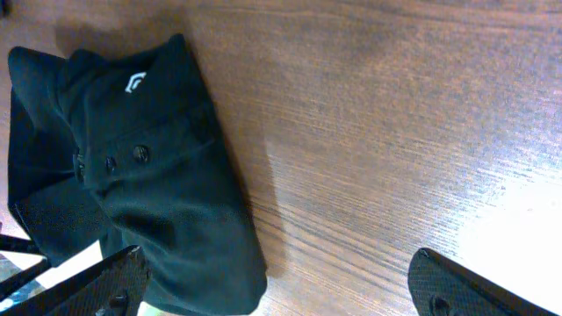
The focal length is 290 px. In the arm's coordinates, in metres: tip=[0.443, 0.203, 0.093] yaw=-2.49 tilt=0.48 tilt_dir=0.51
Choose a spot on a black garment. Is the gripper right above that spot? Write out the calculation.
Black garment: at (143, 191)
Where the gripper would land: (352, 163)
Error right in the picture: about -0.134 m
Error up in the picture: about -0.030 m
Picture right, in the arm's axes = (cos(yaw), sin(yaw)) = (cos(-2.49), sin(-2.49)) = (-0.795, -0.606)
Picture up, in the arm's axes = (-sin(yaw), cos(yaw)) = (0.606, -0.795)
Move = error right * picture right + error up * picture up = -0.134 * (-0.795, -0.606) + (-0.030) * (0.606, -0.795) = (0.088, 0.105) m
New position = tip + move = (0.443, 0.203) + (0.088, 0.105) = (0.531, 0.308) m
Length of the move = sqrt(0.088^2 + 0.105^2) = 0.137 m
Lined up (within 0.02 m)? 0.137 >= 0.02, so no
